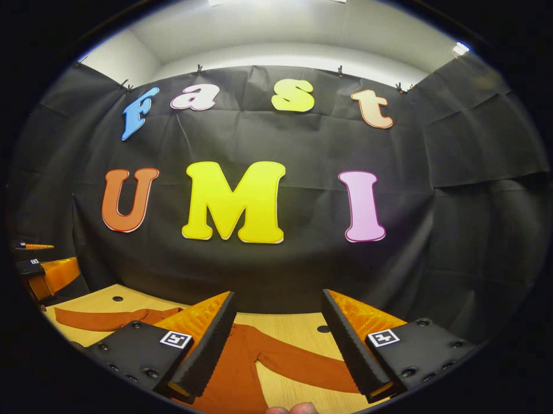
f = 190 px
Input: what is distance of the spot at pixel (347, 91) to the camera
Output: approx. 738mm
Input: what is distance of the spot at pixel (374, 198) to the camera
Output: approx. 644mm
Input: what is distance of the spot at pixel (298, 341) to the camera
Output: approx. 434mm
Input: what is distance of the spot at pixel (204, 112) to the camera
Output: approx. 668mm
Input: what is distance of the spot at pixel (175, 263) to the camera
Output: approx. 573mm
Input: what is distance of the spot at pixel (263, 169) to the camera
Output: approx. 632mm
